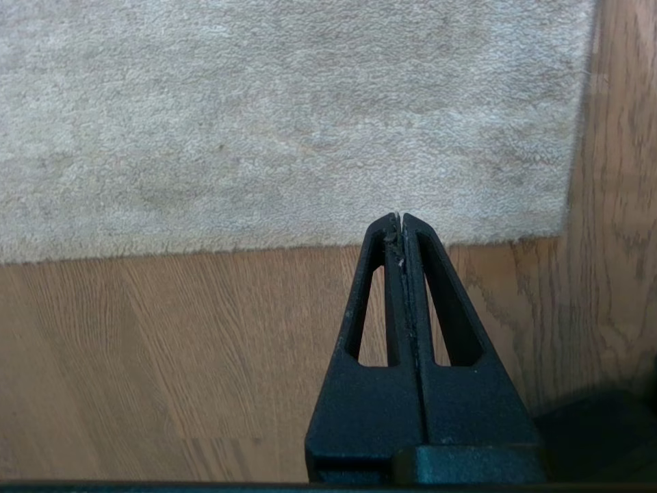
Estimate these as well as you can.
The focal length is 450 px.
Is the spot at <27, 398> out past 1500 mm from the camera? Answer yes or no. no
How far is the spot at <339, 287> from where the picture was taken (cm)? 50.3 cm
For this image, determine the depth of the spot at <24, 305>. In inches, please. 22.7 in
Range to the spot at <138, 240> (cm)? 50.3 cm
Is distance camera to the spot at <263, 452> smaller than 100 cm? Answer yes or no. yes
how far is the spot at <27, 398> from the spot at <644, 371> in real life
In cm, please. 80.0 cm
